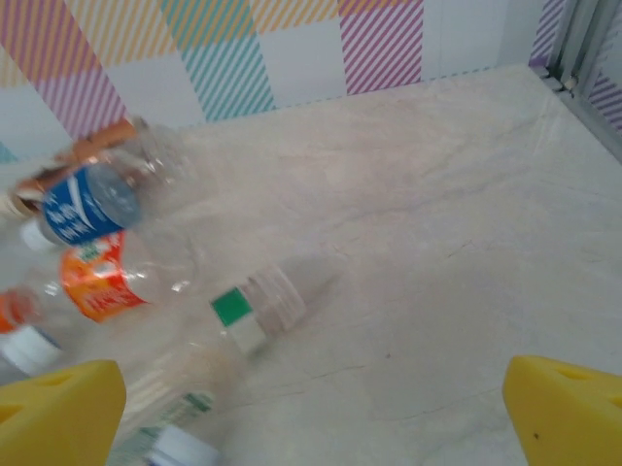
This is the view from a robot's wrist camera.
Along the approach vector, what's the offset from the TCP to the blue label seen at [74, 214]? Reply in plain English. Along the gripper's pointing direction, the blue label seen at [74, 214] lies ahead of the fingertips by 213 millimetres.
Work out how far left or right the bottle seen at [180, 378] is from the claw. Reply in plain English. To be in line with the bottle seen at [180, 378], the fingertips should slide 86 millimetres left.
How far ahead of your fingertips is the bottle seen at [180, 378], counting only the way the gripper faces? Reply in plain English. For the fingertips to be even with the bottle seen at [180, 378], the arm must advance 116 millimetres.
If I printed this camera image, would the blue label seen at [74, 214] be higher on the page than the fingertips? Yes.
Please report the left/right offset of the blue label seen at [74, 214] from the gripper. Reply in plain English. In the left-right direction, the blue label seen at [74, 214] is displaced from the claw by 190 millimetres left.
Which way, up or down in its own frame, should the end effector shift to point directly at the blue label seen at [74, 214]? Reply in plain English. In the gripper frame, pointing straight at the blue label seen at [74, 214] requires the gripper to move down.
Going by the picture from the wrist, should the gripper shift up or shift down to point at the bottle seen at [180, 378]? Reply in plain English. As shown by the wrist cam, the gripper reaches the bottle seen at [180, 378] in aim by moving down.
